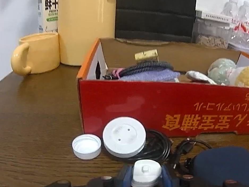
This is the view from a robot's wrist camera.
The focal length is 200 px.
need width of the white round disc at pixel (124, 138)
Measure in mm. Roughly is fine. 41 millimetres
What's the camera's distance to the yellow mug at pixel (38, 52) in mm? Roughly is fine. 359 millimetres
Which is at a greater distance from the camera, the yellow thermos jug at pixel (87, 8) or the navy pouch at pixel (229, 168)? the yellow thermos jug
